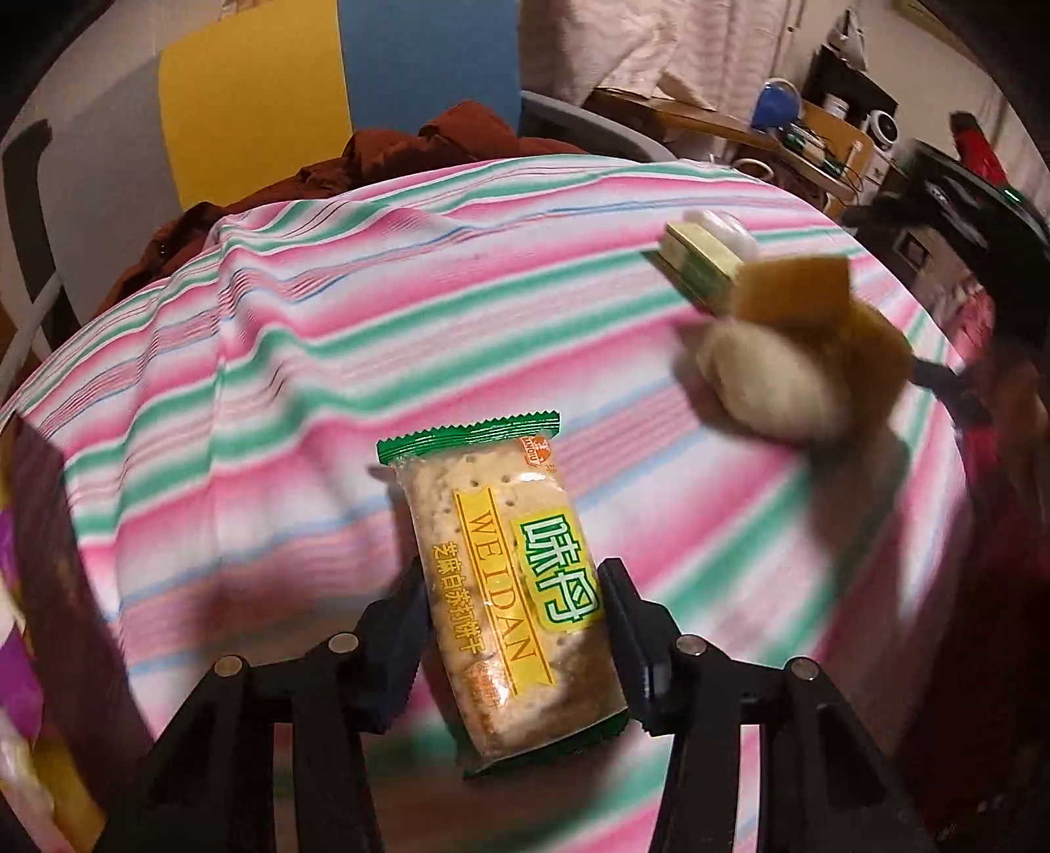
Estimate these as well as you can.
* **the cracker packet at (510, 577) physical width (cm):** 4.5
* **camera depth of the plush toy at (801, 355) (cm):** 15.1
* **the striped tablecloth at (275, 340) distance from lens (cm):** 16.4
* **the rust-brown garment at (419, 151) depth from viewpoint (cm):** 33.2
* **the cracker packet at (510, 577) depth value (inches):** 3.9
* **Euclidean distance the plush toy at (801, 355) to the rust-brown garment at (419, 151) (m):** 0.411
